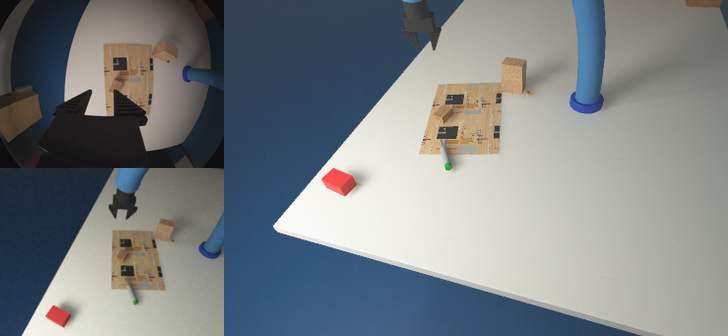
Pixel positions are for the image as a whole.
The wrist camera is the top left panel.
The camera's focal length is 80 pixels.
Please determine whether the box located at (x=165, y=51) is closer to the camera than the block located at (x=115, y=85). yep
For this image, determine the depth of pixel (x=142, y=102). I'd say 31.4 centimetres.
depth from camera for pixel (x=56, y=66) Its depth is about 93.3 centimetres.
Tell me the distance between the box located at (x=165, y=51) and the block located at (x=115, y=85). 21.7 centimetres or so.
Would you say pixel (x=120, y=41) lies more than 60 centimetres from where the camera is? nope
